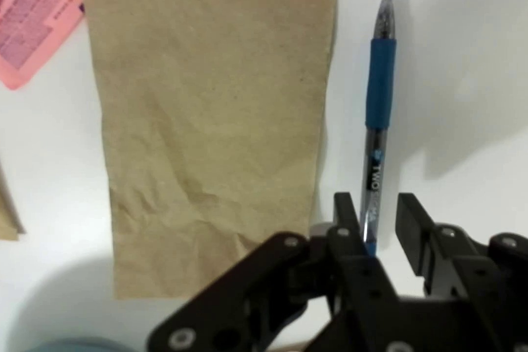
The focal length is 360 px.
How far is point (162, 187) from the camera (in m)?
0.18
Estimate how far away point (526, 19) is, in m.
0.16
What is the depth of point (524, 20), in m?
0.16
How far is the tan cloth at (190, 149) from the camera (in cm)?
17.6
